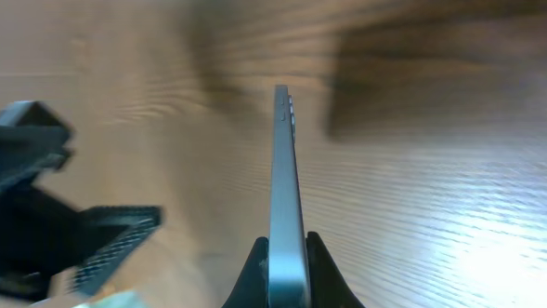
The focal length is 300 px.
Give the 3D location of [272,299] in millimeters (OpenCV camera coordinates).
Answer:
(0, 32, 68)

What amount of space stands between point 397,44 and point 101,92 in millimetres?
681

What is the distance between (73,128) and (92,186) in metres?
0.154

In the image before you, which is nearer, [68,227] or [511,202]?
[511,202]

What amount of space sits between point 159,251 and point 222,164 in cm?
32.6

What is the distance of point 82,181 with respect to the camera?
2.545 ft

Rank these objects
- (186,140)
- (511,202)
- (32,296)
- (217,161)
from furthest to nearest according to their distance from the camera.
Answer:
(186,140) > (217,161) > (32,296) > (511,202)

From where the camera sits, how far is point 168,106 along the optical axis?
0.422 m

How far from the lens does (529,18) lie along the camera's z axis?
127 mm

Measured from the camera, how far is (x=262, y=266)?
78mm

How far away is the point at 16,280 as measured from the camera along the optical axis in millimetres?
196

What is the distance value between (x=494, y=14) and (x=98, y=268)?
0.282 metres

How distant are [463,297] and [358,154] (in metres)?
0.102

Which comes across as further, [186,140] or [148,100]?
[148,100]

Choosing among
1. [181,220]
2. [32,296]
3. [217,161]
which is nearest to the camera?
[32,296]

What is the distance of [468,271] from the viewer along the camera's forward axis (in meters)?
0.165

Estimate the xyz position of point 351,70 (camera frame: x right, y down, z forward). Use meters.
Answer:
(0.052, -0.055, 0.198)

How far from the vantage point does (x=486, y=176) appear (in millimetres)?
150

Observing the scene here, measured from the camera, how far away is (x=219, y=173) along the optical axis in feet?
1.145

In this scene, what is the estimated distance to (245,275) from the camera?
0.241 feet

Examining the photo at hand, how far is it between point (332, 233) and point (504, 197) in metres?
0.119

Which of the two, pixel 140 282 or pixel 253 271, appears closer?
pixel 253 271

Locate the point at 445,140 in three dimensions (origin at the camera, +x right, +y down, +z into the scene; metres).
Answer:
(0.094, -0.007, 0.162)
